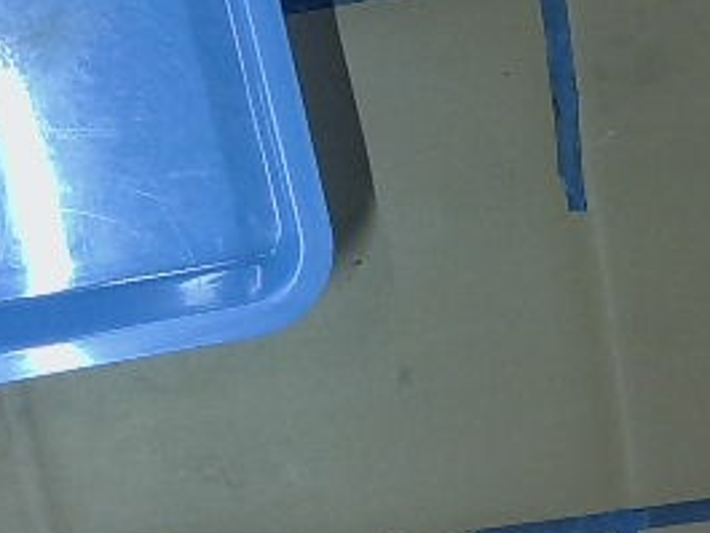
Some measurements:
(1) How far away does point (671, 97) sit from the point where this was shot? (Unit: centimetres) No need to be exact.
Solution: 48
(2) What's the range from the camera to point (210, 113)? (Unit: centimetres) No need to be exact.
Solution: 50
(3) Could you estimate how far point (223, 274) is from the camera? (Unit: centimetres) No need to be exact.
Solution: 51
